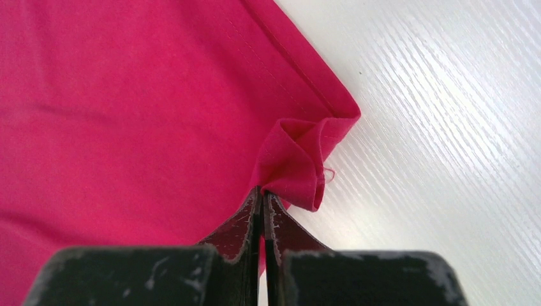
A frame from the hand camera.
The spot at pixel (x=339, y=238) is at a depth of 18.6 cm.
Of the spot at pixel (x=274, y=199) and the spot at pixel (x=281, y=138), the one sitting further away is the spot at pixel (x=281, y=138).
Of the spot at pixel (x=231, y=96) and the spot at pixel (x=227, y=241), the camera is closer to the spot at pixel (x=227, y=241).
